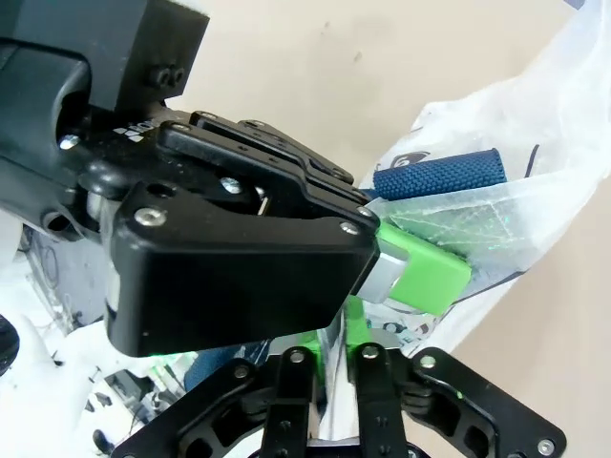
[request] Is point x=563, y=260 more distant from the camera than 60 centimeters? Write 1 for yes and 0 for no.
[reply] 0
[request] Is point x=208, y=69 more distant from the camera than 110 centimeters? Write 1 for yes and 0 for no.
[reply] 0
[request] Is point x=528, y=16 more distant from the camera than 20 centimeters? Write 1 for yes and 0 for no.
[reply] 1
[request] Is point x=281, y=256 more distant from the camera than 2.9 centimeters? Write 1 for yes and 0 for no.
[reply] 1
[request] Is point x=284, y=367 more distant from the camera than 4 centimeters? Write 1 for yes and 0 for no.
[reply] 1
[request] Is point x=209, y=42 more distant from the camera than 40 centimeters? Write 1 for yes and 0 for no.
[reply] 1
